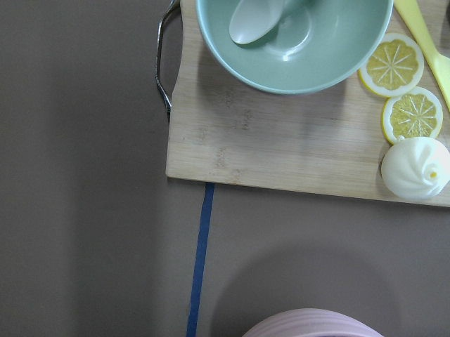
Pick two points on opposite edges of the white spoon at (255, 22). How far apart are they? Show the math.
True size ≈ 3.9 cm
Edges: (230, 22), (278, 22)
Apparent size = 278 - 230 = 48 px
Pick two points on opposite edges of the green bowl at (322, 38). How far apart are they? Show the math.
True size ≈ 11.8 cm
Edges: (208, 47), (376, 47)
Apparent size = 376 - 208 = 168 px
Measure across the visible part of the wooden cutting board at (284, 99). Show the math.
True size ≈ 19.6 cm
Edges: (175, 88), (381, 110)
Apparent size = sqrt((381 - 175)^2 + (110 - 88)^2) = 207 px
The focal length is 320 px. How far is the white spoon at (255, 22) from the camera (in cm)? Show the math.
Depth = focal length * true size / apparent size = 320 * 3.9 / 48 = 26.0 cm
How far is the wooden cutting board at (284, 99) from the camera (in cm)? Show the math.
Depth = focal length * true size / apparent size = 320 * 19.6 / 207 = 30.3 cm
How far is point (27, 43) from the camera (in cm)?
30.7
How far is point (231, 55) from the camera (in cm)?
26.1
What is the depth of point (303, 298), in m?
0.339
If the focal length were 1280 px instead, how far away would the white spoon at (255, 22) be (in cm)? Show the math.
Depth = focal length * true size / apparent size = 1280 * 3.9 / 48 = 104.0 cm
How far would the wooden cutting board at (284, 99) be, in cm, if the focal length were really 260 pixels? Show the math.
Depth = focal length * true size / apparent size = 260 * 19.6 / 207 = 24.6 cm
